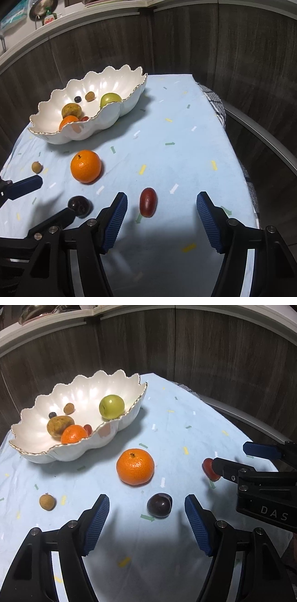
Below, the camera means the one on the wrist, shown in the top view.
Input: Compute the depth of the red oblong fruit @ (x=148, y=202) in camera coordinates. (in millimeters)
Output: 139 millimeters.
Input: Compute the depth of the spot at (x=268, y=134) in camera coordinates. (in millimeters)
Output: 259 millimeters.
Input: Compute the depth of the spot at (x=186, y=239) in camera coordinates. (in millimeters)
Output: 116 millimeters.
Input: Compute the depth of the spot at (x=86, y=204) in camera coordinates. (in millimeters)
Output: 145 millimeters.
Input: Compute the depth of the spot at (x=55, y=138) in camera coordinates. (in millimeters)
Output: 194 millimeters.
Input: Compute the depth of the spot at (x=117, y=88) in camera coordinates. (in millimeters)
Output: 346 millimeters.
